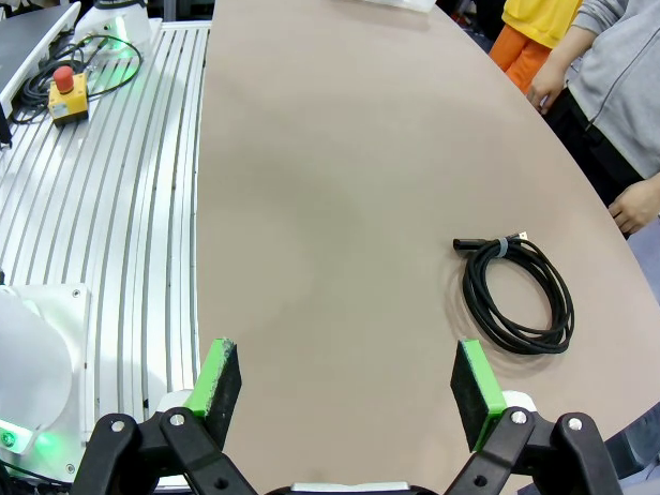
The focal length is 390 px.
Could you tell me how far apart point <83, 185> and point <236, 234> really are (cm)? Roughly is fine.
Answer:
About 36 cm.
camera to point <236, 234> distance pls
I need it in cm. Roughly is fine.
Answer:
The camera is 35 cm from point <236, 234>.
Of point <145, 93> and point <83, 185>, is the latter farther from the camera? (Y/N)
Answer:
N
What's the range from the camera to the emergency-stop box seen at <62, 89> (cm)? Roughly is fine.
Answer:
The emergency-stop box seen at <62, 89> sits about 54 cm away.
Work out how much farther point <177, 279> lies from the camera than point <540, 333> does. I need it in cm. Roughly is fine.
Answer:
That's about 14 cm.
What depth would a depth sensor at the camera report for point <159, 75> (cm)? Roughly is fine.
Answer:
Somewhere near 72 cm.
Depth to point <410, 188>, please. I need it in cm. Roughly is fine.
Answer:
It's about 43 cm away.
